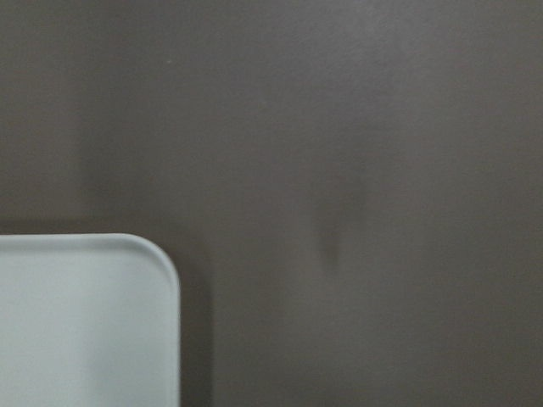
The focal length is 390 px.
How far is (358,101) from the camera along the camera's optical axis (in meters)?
0.23

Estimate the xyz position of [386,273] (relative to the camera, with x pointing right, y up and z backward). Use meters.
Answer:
(0.067, -0.042, -0.230)

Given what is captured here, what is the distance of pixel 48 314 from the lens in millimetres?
235

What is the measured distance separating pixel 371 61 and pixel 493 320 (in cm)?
16.7

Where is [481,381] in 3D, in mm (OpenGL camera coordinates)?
(123, -105, -230)

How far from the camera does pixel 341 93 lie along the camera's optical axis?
22.8 centimetres

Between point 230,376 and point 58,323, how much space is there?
0.353 ft

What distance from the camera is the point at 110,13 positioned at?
231 millimetres

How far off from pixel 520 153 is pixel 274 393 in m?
0.20

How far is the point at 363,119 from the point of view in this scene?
228 mm

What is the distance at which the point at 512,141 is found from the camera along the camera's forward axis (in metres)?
0.23

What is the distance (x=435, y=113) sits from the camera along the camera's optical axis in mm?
226

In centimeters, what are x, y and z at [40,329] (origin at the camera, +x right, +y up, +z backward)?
(-14.0, -7.7, -23.6)

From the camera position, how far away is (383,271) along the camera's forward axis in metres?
0.23

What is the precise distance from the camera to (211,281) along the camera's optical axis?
233 mm

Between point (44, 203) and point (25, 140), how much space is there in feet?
0.13

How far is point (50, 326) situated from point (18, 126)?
0.400 feet

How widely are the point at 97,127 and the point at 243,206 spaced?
0.325 feet
